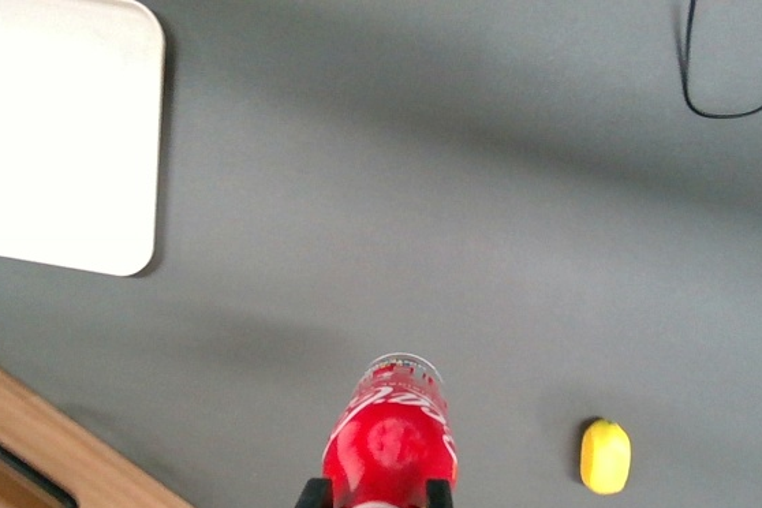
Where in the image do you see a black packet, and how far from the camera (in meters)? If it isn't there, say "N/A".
N/A
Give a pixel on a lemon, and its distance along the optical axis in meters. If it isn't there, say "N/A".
x=605, y=454, 0.55 meters
